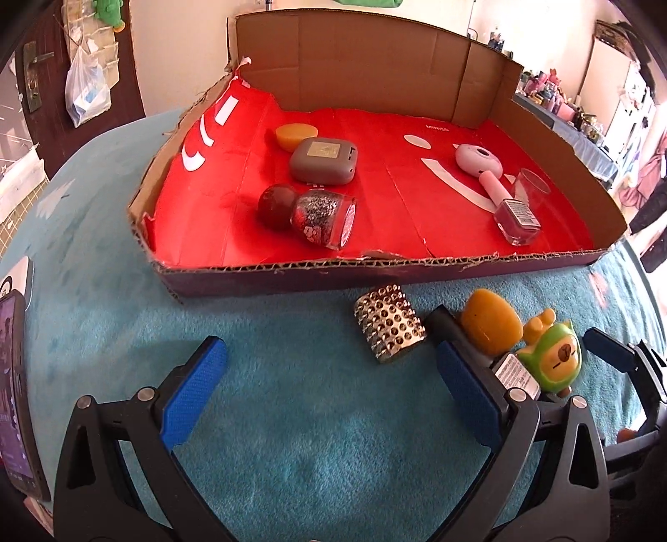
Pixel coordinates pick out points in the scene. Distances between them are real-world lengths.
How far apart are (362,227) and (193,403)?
0.13 meters

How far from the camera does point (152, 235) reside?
0.08m

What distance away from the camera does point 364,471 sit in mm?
83

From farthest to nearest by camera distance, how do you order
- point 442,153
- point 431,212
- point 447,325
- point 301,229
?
point 442,153, point 431,212, point 301,229, point 447,325

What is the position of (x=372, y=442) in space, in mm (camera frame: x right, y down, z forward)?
(18, 76, 91)

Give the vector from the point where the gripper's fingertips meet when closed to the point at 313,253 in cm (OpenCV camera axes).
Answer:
(-1.0, -4.2, 1.3)

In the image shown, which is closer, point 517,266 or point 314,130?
point 517,266

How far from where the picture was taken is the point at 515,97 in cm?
22.7

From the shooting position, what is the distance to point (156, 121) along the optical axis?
0.943 feet

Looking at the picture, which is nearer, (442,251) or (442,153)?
(442,251)

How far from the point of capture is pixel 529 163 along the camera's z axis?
232 mm

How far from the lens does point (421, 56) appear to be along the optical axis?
220 millimetres

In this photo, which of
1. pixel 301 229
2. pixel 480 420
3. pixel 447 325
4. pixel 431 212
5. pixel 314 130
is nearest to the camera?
pixel 480 420

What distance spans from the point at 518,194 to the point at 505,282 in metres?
0.12

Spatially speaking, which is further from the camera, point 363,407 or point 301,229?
point 301,229

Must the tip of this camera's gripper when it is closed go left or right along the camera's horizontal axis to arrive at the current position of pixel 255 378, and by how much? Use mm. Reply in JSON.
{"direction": "left", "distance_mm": 34}

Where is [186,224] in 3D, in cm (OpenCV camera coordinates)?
(-7.6, -2.2, 11.9)

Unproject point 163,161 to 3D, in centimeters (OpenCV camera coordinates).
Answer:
(-8.1, -5.1, 9.7)

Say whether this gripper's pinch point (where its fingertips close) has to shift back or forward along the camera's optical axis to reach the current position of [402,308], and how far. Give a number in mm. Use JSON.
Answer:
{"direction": "back", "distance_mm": 23}

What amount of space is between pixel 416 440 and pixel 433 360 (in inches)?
1.64

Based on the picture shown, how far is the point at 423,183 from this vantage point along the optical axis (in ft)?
0.64

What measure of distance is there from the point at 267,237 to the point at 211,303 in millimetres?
49

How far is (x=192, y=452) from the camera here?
0.260 feet

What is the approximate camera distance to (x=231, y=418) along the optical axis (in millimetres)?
93

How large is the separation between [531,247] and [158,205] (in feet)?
0.82

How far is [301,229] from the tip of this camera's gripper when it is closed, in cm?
5.7

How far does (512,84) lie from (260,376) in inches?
16.75
